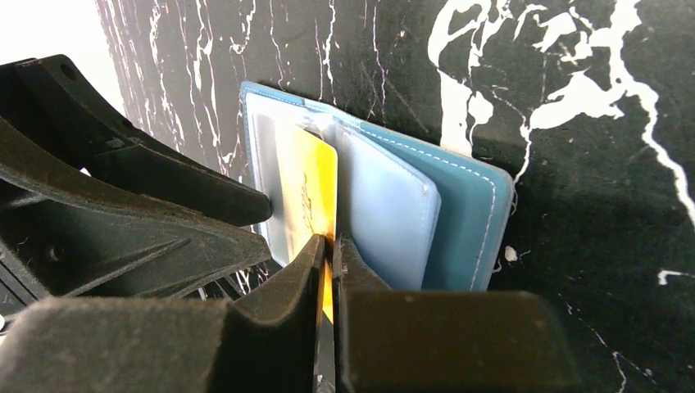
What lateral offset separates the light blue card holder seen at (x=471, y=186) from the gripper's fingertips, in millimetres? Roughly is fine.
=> right 42
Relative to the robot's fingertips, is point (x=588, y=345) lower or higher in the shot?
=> lower
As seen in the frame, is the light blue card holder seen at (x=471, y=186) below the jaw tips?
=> no
